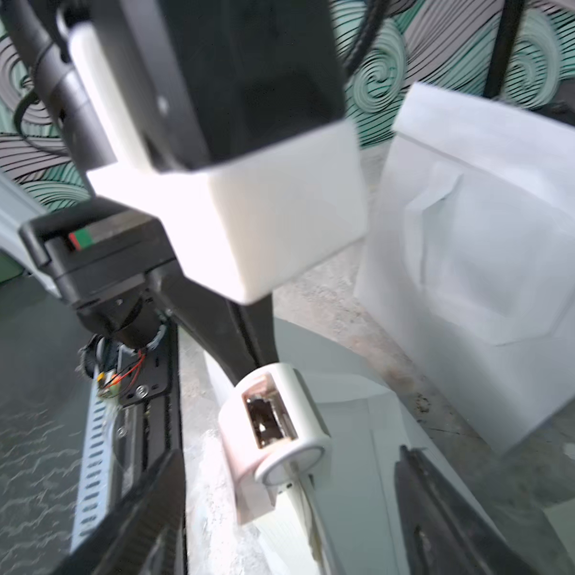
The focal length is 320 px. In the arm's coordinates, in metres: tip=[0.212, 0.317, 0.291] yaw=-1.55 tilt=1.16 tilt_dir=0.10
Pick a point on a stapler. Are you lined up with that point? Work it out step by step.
Stapler: at (276, 439)
Where the gripper would land if lowered straight down: (288, 472)
Gap right in the picture ≈ -0.004 m
Gap up in the picture ≈ 0.008 m
Picture right, in the arm's axes = (cos(yaw), sin(yaw)) = (cos(-1.55), sin(-1.55)) = (0.021, -1.000)
Picture up, in the arm's axes = (-sin(yaw), cos(yaw)) = (1.000, 0.021)
Move = gap right * picture right + gap up * picture up = -0.004 * (0.021, -1.000) + 0.008 * (1.000, 0.021) = (0.008, 0.004) m
Goal = tip + move = (0.212, 0.317) + (0.008, 0.004) = (0.220, 0.321) m
Length of the move = sqrt(0.008^2 + 0.004^2) = 0.009 m
Lined up (within 0.02 m)? 0.009 < 0.02, so yes
